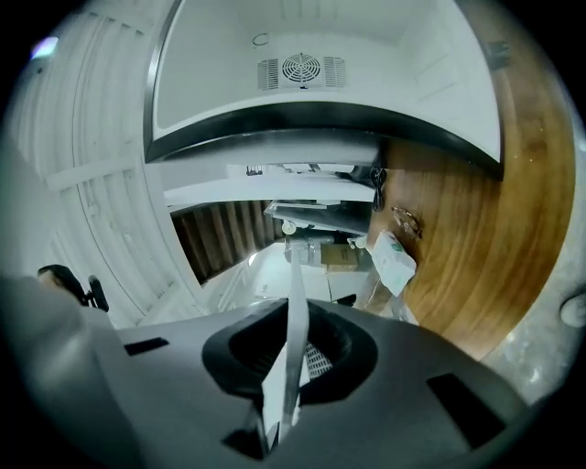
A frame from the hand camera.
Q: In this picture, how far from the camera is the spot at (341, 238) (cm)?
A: 204.0
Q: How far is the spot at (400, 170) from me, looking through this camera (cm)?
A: 35.6
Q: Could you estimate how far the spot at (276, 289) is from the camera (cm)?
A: 354.3
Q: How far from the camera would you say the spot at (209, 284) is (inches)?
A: 85.2
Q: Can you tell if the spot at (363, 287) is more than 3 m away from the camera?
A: No
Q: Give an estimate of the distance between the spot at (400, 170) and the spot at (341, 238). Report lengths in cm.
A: 175.3
